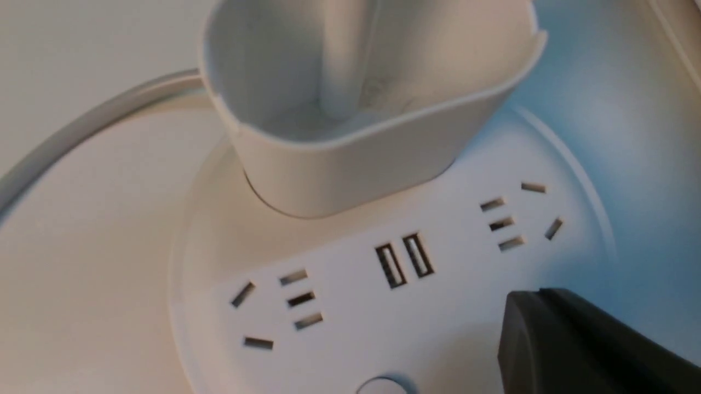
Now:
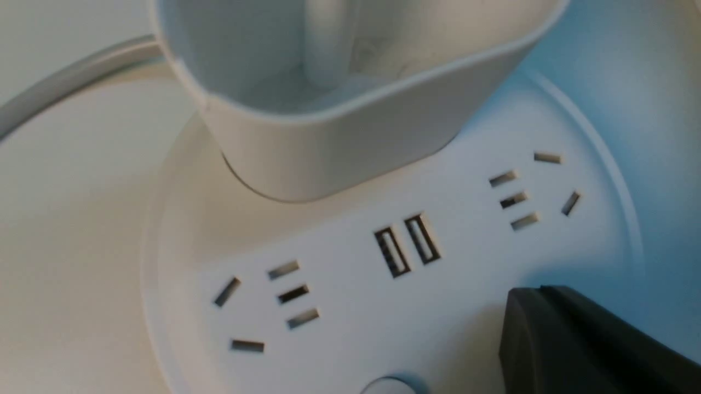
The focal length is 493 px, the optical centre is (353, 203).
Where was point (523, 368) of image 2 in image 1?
on the gripper
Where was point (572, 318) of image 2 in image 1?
on the gripper
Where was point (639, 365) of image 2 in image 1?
on the gripper
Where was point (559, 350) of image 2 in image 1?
on the gripper
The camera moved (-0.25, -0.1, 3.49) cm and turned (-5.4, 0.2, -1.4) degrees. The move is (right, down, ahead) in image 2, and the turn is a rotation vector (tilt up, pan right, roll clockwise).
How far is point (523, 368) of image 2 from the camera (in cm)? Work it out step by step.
In image 1: it moves with the camera, so can't triangulate
Depth ≈ 9.8 cm
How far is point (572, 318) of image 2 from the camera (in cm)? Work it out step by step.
In image 1: it moves with the camera, so can't triangulate
Depth ≈ 10.0 cm
